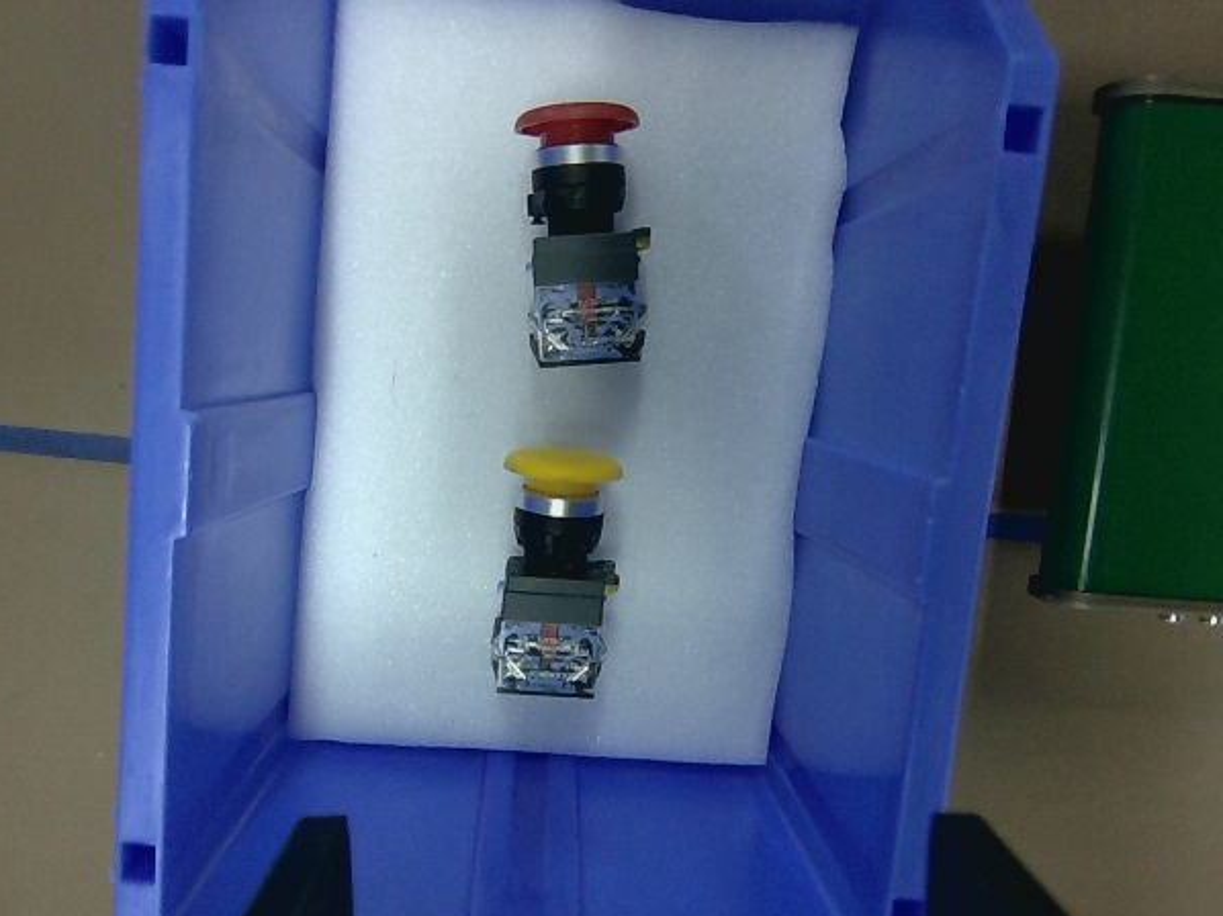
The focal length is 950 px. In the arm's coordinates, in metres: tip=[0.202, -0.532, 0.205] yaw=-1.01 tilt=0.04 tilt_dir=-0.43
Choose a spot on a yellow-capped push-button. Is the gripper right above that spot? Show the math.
Yellow-capped push-button: at (559, 579)
Where the gripper would land: (601, 632)
Error right in the image ~ -0.014 m
Error up in the image ~ 0.018 m
Image right, in the arm's axes = (cos(yaw), sin(yaw)) = (cos(-1.01), sin(-1.01)) = (0.532, -0.847)
Image up, in the arm's axes = (-sin(yaw), cos(yaw)) = (0.847, 0.532)
Move = error right * image right + error up * image up = -0.014 * (0.532, -0.847) + 0.018 * (0.847, 0.532) = (0.008, 0.021) m
Target = tip + move = (0.202, -0.532) + (0.008, 0.021) = (0.210, -0.511) m
Distance to move = sqrt(0.008**2 + 0.021**2) = 0.022 m
Lined up (within 0.02 m)? 0.022 >= 0.02, so no
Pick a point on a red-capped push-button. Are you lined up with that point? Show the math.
Red-capped push-button: at (581, 230)
Where the gripper would land: (601, 632)
Error right in the image ~ -0.003 m
Error up in the image ~ 0.126 m
Image right, in the arm's axes = (cos(yaw), sin(yaw)) = (cos(-1.01), sin(-1.01)) = (0.532, -0.847)
Image up, in the arm's axes = (-sin(yaw), cos(yaw)) = (0.847, 0.532)
Move = error right * image right + error up * image up = -0.003 * (0.532, -0.847) + 0.126 * (0.847, 0.532) = (0.105, 0.070) m
Target = tip + move = (0.202, -0.532) + (0.105, 0.070) = (0.307, -0.462) m
Distance to move = sqrt(0.105**2 + 0.070**2) = 0.126 m
Lined up (within 0.02 m)? 0.126 >= 0.02, so no
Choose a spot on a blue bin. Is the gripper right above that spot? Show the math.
Blue bin: at (221, 616)
Where the gripper would land: (601, 632)
Error right in the image ~ -0.106 m
Error up in the image ~ 0.018 m
Image right, in the arm's axes = (cos(yaw), sin(yaw)) = (cos(-1.01), sin(-1.01)) = (0.532, -0.847)
Image up, in the arm's axes = (-sin(yaw), cos(yaw)) = (0.847, 0.532)
Move = error right * image right + error up * image up = -0.106 * (0.532, -0.847) + 0.018 * (0.847, 0.532) = (-0.041, 0.099) m
Target = tip + move = (0.202, -0.532) + (-0.041, 0.099) = (0.161, -0.433) m
Distance to move = sqrt((-0.041)**2 + 0.099**2) = 0.107 m
Lined up (within 0.02 m)? 0.107 >= 0.02, so no
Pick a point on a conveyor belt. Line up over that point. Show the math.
Conveyor belt: at (1142, 309)
Where the gripper would land: (601, 632)
Error right in the image ~ 0.165 m
Error up in the image ~ 0.098 m
Image right, in the arm's axes = (cos(yaw), sin(yaw)) = (cos(-1.01), sin(-1.01)) = (0.532, -0.847)
Image up, in the arm's axes = (-sin(yaw), cos(yaw)) = (0.847, 0.532)
Move = error right * image right + error up * image up = 0.165 * (0.532, -0.847) + 0.098 * (0.847, 0.532) = (0.171, -0.088) m
Target = tip + move = (0.202, -0.532) + (0.171, -0.088) = (0.373, -0.620) m
Distance to move = sqrt(0.171**2 + (-0.088)**2) = 0.192 m
Lined up before the move (within 0.02 m)? 0.192 >= 0.02, so no
